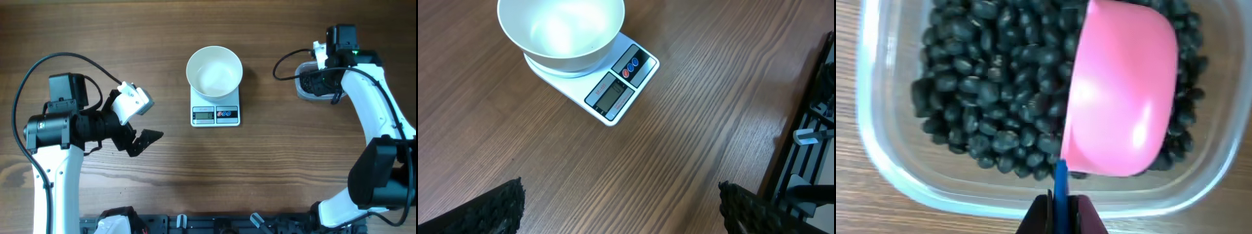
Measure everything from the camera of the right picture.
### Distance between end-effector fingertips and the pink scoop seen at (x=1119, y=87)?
Around 0.046 m

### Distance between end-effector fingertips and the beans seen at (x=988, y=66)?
Around 0.072 m

